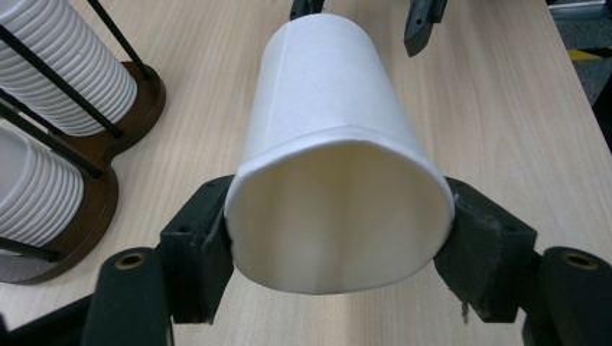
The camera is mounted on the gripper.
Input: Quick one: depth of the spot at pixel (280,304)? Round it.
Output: Approx. 19 centimetres.
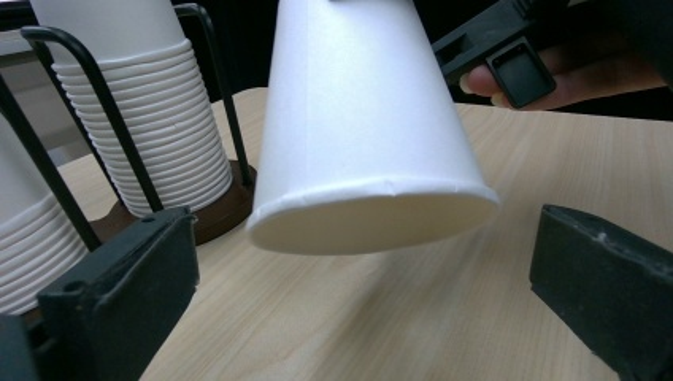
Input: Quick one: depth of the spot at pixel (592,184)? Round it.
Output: Approx. 23 centimetres.
